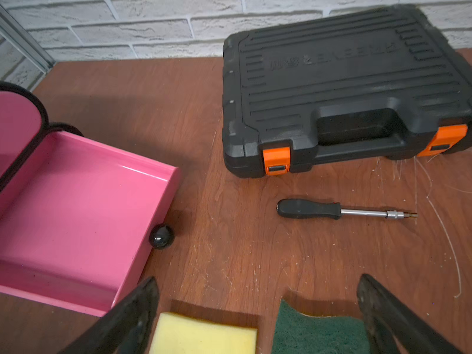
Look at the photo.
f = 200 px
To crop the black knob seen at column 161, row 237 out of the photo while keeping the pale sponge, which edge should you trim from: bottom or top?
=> Top.
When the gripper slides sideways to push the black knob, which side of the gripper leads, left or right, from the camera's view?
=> Left.
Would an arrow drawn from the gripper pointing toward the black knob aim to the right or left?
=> Left.
